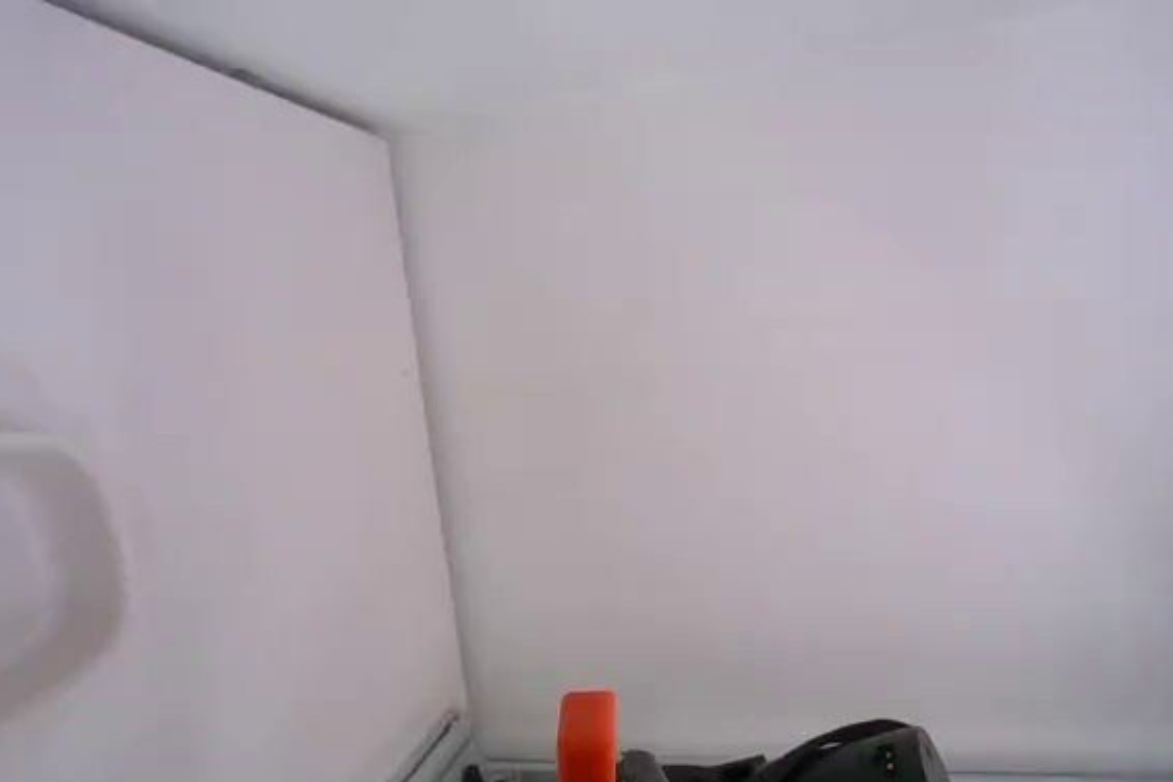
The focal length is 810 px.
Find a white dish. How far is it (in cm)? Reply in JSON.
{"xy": [23, 579], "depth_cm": 45.6}
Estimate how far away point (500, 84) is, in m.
0.80
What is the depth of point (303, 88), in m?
0.74
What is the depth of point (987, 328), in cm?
82.8
